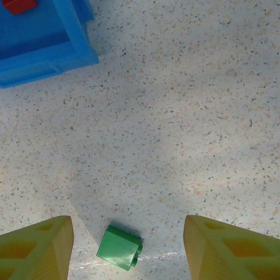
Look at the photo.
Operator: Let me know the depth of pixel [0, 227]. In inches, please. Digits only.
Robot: 10.5
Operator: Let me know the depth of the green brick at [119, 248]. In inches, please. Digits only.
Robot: 9.3
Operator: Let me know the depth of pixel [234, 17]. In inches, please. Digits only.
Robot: 9.5
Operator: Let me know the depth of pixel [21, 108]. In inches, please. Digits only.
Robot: 10.4
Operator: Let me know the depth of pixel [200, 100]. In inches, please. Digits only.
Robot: 9.6
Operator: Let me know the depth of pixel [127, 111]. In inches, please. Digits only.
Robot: 9.9
